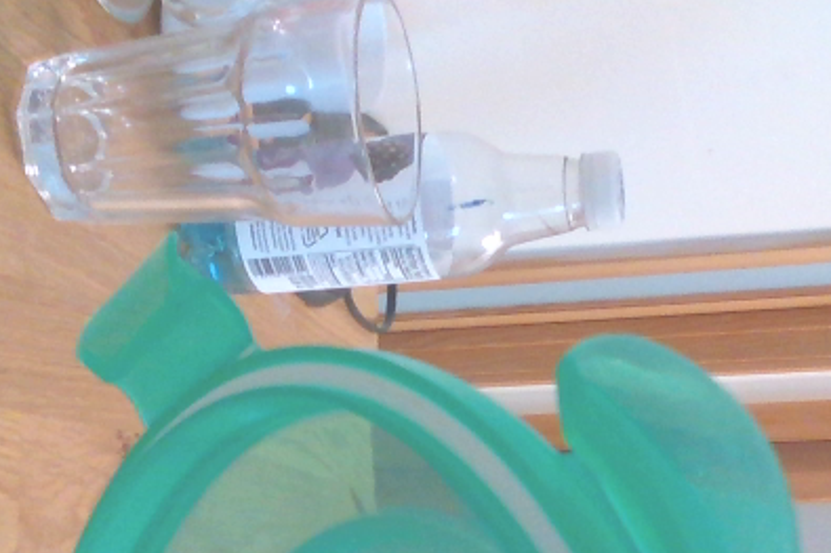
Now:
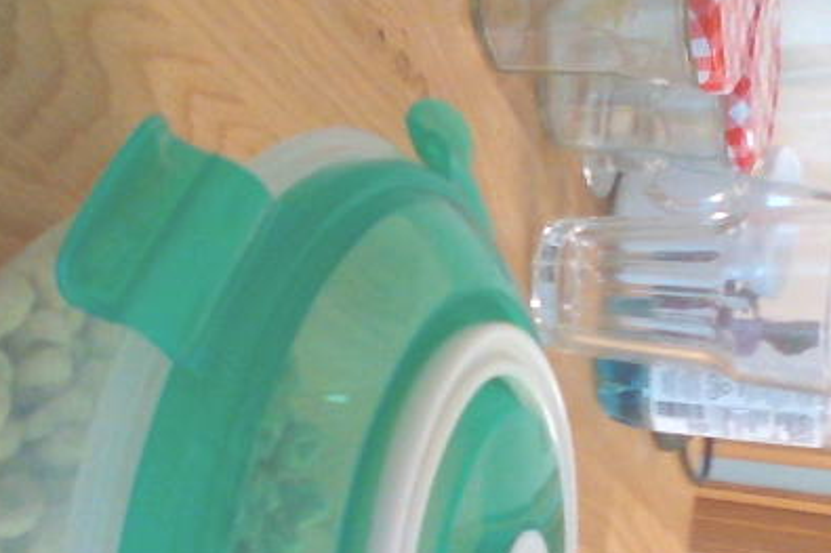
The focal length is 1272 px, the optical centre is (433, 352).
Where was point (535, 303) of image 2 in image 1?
[32, 172]
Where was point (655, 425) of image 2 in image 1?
[259, 288]
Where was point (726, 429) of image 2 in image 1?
[335, 278]
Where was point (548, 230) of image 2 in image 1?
[37, 72]
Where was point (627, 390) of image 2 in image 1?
[218, 252]
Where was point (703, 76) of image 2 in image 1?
out of view
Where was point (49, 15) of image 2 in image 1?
out of view
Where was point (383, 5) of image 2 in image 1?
out of view
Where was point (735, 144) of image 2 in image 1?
out of view
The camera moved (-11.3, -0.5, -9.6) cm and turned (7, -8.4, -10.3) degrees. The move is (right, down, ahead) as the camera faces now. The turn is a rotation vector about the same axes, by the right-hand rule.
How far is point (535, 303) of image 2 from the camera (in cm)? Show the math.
Match in image 1: (32, 172)
Lens distortion: small
Corrected for the turn = (32, 172) rotated by (-7, 8.4, 10.3) degrees = (255, 282)
Disparity in x = 255 - 535 = -280 px
Pixels from centre = 255 - 433 = -178 px
Depth = (focal length * move right - pixels from centre * move ahead) / disparity = (1272 * (-11.3) - (-178) * (-9.6)) / (-280) = (-14373.6 - 1708.8) / (-280) = -16082.4 / (-280) = 57.4 cm
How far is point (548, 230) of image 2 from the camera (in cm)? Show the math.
Match in image 1: (37, 72)
Lens distortion: small
Corrected for the turn = (37, 72) rotated by (-7, 8.4, 10.3) degrees = (279, 191)
Disparity in x = 279 - 548 = -269 px
Pixels from centre = 279 - 433 = -154 px
Depth = (focal length * move right - pixels from centre * move ahead) / disparity = (1272 * (-11.3) - (-154) * (-9.6)) / (-269) = (-14373.6 - 1478.4) / (-269) = -15852 / (-269) = 58.9 cm
